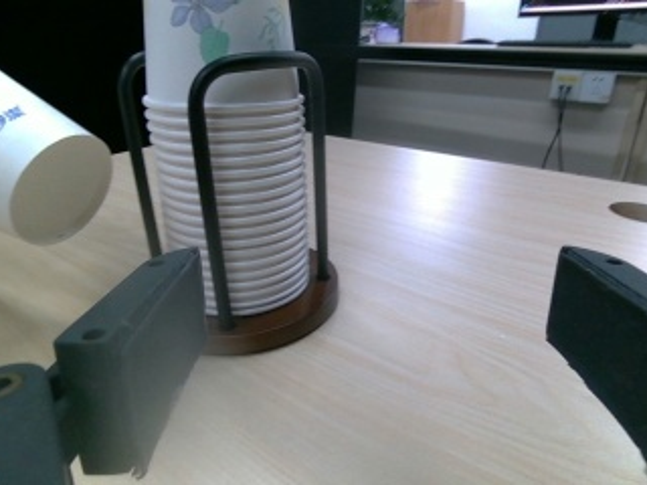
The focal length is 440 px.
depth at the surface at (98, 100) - 113 cm
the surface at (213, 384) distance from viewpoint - 19 cm
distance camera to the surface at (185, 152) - 18 cm
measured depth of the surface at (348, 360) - 20 cm
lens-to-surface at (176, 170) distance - 19 cm
